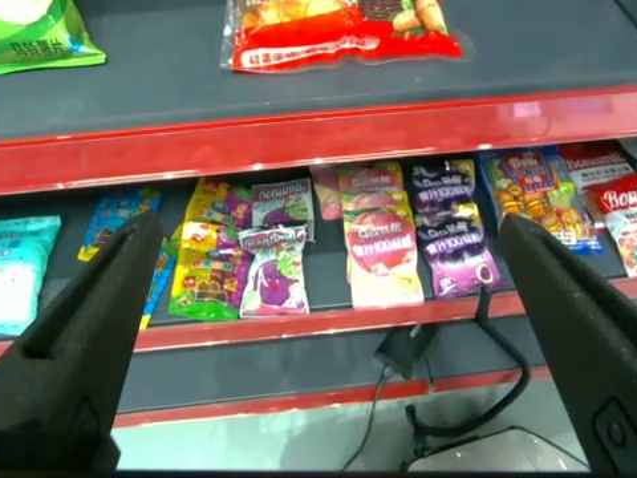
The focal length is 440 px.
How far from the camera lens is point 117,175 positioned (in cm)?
32.6

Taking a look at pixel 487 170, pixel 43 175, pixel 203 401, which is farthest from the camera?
pixel 203 401

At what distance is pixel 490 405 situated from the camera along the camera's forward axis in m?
1.11

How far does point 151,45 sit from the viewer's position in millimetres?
359

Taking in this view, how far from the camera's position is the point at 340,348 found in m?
1.04

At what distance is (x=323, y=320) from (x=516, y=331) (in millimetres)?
639

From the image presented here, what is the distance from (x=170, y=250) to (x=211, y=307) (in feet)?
0.45

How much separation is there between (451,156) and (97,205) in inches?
25.49

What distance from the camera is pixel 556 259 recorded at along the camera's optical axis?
10.9 centimetres

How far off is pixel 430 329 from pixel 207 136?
0.87m

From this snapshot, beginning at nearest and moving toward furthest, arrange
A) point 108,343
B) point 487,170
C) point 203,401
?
point 108,343 < point 487,170 < point 203,401

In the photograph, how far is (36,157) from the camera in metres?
0.31

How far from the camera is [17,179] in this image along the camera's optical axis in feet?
1.05

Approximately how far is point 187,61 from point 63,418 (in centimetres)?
33.1

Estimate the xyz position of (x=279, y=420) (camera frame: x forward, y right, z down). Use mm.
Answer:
(1054, -96, 446)

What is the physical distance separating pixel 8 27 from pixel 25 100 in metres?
0.05

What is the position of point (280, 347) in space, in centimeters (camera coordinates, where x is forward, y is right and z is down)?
(103.7, -9.1, 26.1)

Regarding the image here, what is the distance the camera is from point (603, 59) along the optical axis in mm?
350

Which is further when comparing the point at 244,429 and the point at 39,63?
the point at 244,429

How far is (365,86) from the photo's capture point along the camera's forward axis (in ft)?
1.08

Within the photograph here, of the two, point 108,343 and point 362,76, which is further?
point 362,76

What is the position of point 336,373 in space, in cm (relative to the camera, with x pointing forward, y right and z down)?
(101.5, 4.2, 31.7)

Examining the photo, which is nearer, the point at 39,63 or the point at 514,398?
the point at 39,63
